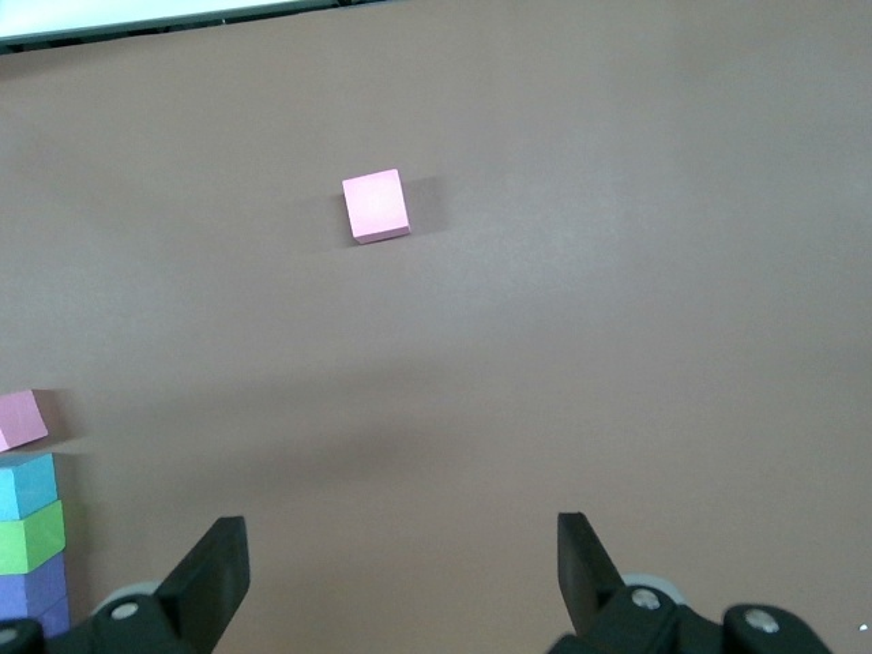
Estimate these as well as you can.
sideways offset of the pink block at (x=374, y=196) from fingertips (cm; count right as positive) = -5.4
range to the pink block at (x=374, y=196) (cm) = 55.8
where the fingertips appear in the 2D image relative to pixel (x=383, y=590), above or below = above
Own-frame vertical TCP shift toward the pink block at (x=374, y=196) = up
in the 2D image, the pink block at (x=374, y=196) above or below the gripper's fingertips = above
